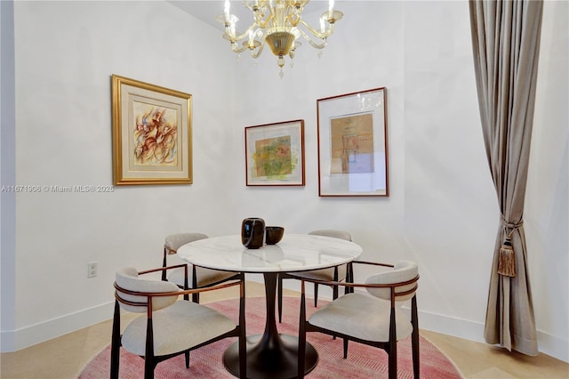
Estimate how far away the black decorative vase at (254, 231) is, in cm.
205.5
